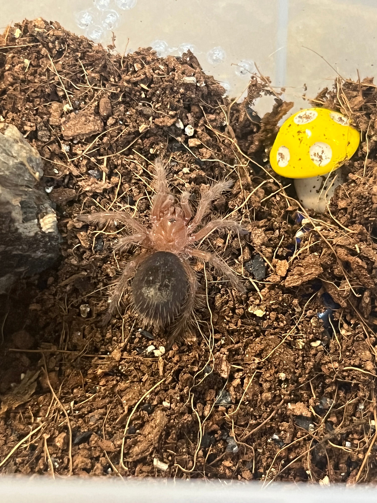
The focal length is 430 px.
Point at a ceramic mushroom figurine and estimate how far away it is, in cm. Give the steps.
Location: (314, 153)
Edge pixels: (304, 207), (322, 108)
Apparent size = sqrt((322 - 304)^2 + (207 - 108)^2) = 101 px
True size ≈ 2.7 cm
Depth = focal length * true size / apparent size = 430 * 2.7 / 101 = 11.5 cm
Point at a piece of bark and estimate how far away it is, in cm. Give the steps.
Location: (304, 271)
Edge pixels: (285, 285), (319, 260)
Apparent size = sqrt((319 - 285)^2 + (285 - 260)^2) = 42 px
True size ≈ 1.1 cm
Depth = focal length * true size / apparent size = 430 * 1.1 / 42 = 11.3 cm
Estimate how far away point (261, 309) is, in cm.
11.2
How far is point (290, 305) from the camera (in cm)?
11.2
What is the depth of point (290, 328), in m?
0.11
